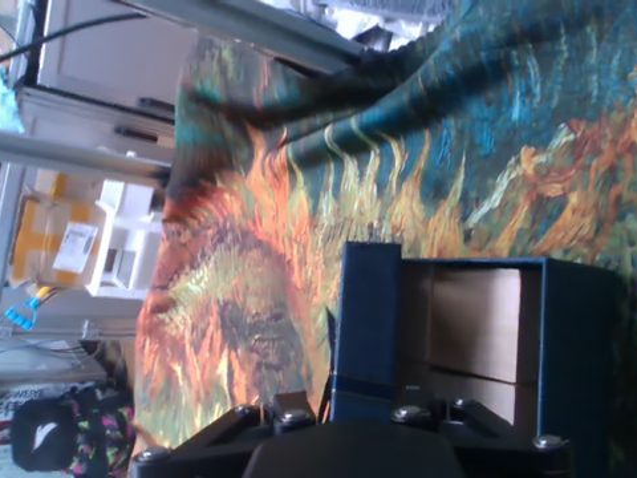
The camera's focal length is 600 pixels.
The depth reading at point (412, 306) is 14.3 inches.
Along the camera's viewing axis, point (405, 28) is 18.9 inches out.
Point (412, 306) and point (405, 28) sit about 9.5 inches from each other.
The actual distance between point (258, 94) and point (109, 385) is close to 102.6 inches.
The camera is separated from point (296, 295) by 22.1 inches.
